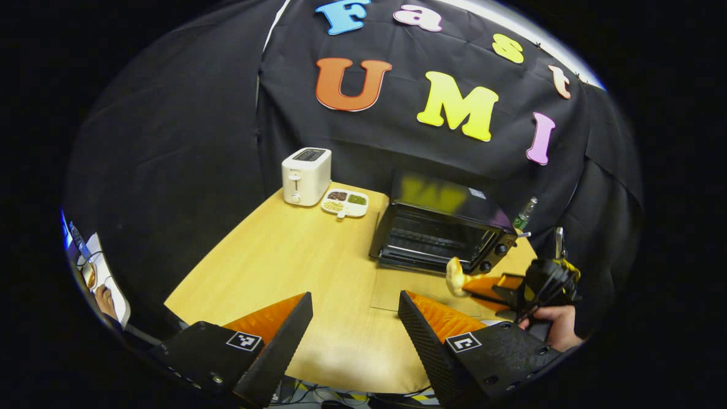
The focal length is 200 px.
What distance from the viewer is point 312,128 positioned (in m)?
0.737

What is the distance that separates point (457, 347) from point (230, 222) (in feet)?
3.026

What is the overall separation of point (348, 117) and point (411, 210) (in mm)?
567

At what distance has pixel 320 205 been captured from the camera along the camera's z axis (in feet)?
2.015

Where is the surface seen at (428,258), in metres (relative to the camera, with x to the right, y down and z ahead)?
(0.155, 0.144, 0.431)

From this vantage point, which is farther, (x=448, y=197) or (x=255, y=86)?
(x=255, y=86)

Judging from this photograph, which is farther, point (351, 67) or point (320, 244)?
point (351, 67)

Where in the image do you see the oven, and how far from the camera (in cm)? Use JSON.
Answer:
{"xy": [442, 230], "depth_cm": 51.1}

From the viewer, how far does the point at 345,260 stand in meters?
0.437

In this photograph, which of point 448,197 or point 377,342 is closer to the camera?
point 377,342

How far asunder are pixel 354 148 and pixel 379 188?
0.222 m

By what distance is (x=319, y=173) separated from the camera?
0.571 m

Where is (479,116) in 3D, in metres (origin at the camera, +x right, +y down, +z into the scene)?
(0.477, -0.422, 0.630)

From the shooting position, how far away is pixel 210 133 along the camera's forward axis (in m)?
0.488

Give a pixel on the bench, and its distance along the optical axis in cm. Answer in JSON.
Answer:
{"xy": [289, 252], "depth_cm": 42.3}

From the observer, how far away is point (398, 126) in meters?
0.712

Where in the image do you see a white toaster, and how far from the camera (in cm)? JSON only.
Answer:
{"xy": [306, 175], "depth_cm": 52.8}

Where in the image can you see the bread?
(455, 276)

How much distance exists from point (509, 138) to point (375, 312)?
0.892 m

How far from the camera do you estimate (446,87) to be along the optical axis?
59.9 centimetres

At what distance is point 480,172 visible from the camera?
28.95 inches

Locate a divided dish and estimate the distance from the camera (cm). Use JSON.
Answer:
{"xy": [345, 203], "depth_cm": 62.2}
